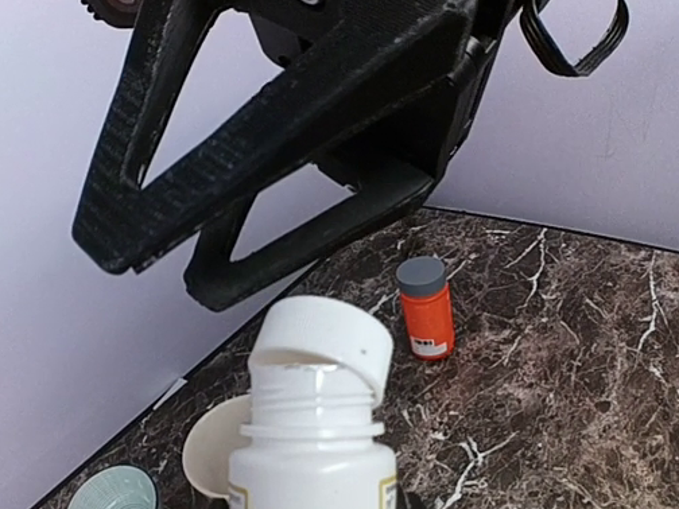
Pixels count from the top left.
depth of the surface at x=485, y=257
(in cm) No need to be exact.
64 centimeters

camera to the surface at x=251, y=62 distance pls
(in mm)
609 millimeters

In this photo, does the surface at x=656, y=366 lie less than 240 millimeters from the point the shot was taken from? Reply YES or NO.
NO

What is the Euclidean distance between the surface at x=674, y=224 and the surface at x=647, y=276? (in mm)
141 millimeters

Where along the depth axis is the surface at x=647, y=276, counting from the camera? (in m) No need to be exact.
0.51 meters

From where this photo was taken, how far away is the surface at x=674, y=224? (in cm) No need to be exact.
57 centimeters

